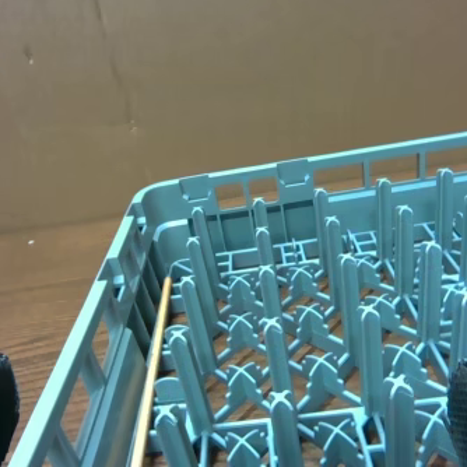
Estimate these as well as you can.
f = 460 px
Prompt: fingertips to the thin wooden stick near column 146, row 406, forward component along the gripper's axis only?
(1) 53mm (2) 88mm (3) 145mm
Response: (3)

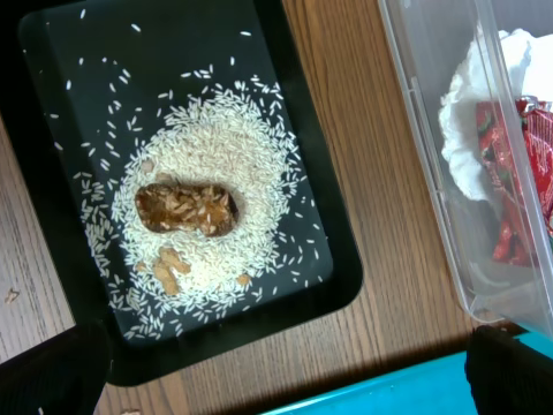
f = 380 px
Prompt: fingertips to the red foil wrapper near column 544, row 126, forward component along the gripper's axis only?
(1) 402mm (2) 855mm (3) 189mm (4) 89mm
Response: (3)

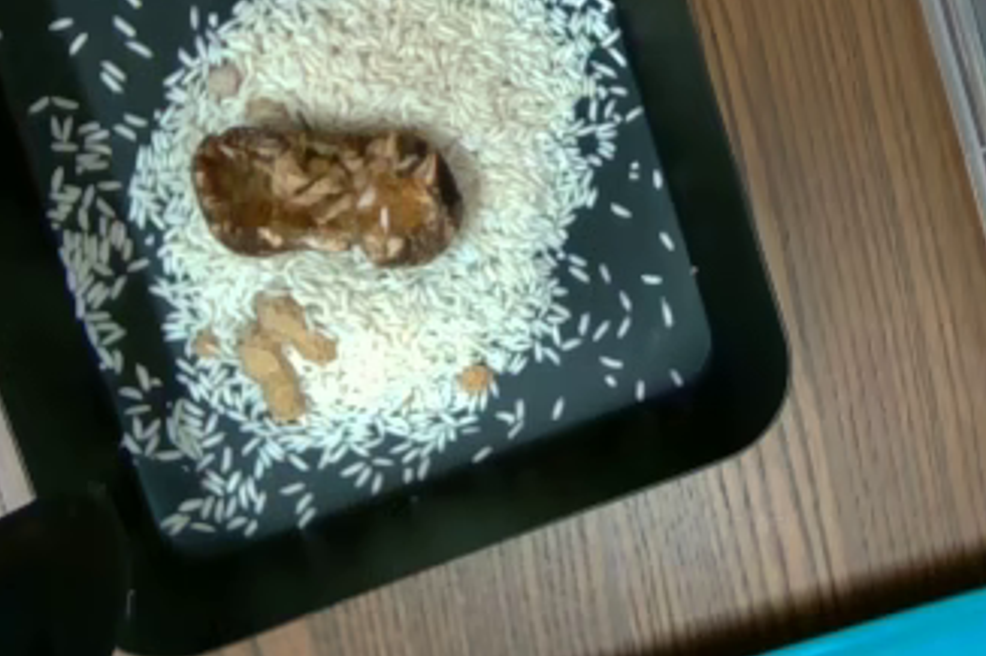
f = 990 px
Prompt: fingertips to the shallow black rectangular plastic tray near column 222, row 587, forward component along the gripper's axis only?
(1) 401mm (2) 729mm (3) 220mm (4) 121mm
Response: (4)

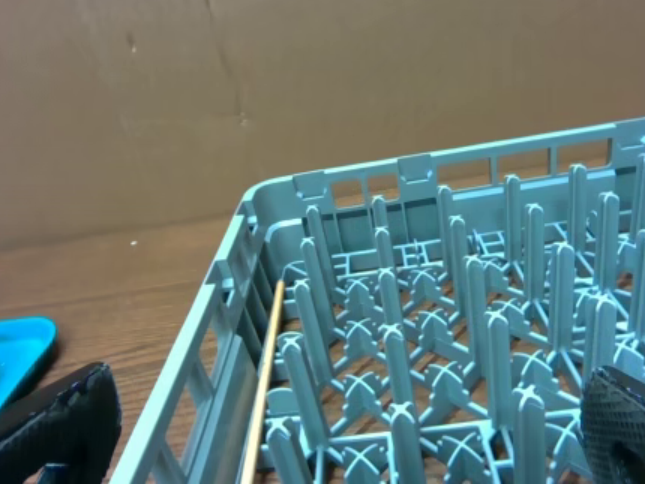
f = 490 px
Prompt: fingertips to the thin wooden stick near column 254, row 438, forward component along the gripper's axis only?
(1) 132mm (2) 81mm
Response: (1)

